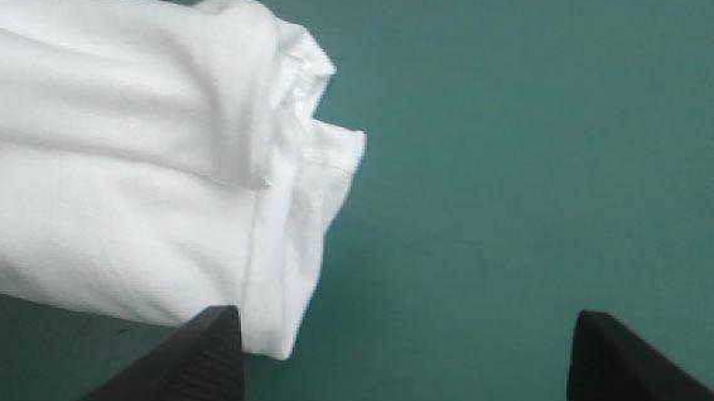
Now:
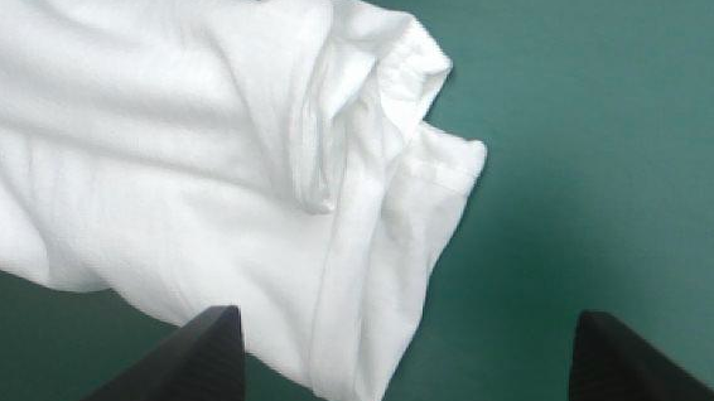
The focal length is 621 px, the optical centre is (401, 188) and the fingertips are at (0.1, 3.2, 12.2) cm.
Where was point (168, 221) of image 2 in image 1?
[99, 205]
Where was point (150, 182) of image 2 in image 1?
[79, 169]
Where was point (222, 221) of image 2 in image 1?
[153, 202]
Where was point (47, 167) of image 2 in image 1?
out of view
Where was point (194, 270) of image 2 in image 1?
[126, 250]
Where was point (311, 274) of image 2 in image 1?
[239, 244]
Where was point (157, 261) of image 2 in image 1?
[88, 245]
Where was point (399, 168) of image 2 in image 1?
[299, 154]
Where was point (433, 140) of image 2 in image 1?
[325, 131]
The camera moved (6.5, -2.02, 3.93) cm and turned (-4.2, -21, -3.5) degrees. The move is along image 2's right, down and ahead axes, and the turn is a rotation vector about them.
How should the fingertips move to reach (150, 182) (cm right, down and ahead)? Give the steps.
In image 1: (79, 169)
Lens distortion: small
With the camera's turn undone = (79, 169) rotated by (4.2, 21, 3.5) degrees = (333, 116)
Parallax in x = 333 − 150 = 183 px
Pixels from centre = 333 − 401 = -68 px
Depth = (focal length × move right − pixels from centre × move ahead) / parallax = (621 × 6.5 − (-68) × 3.93) / 183 = (4036.5 − (-267.24)) / 183 = 4303.74 / 183 = 23.5 cm
Right of the camera = (x − centre x) × depth / focal length = (150 − 401) × 23.5 / 621 = -9.5 cm
Down from the camera = (y − centre y) × depth / focal length = (182 − 188) × 23.5 / 621 = -0.2 cm
From the fingertips = (right, down, depth) − fingertips = (-9.5, -0.2, 23.5) − (0.1, 3.2, 12.2) = (-9.6, -3.4, 11.3) cm
Would the fingertips close on that exact spot? no
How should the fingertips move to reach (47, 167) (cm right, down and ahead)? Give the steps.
In image 1: out of view, so can't triangulate
Estimated depth ≈ 23.9 cm
Right of the camera = (x − centre x) × depth / focal length = (47 − 401) × 23.9 / 621 = -13.6 cm
Down from the camera = (y − centre y) × depth / focal length = (167 − 188) × 23.9 / 621 = -0.8 cm
From the fingertips = (right, down, depth) − fingertips = (-13.6, -0.8, 23.9) − (0.1, 3.2, 12.2) = (-13.7, -4.0, 11.7) cm
Would the fingertips close on that exact spot? no
